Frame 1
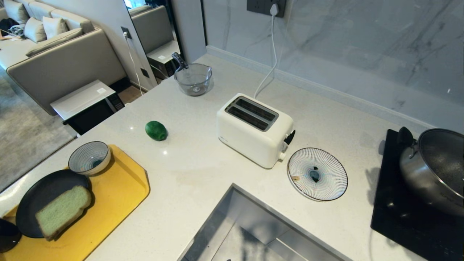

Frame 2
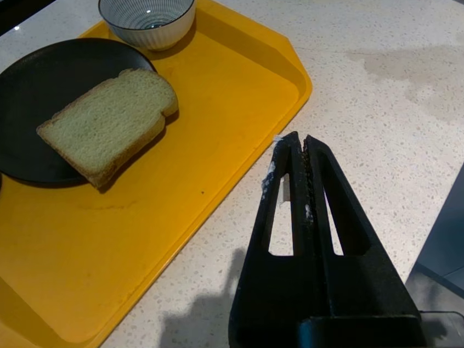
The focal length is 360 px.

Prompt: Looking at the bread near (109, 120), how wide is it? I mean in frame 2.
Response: about 133 mm

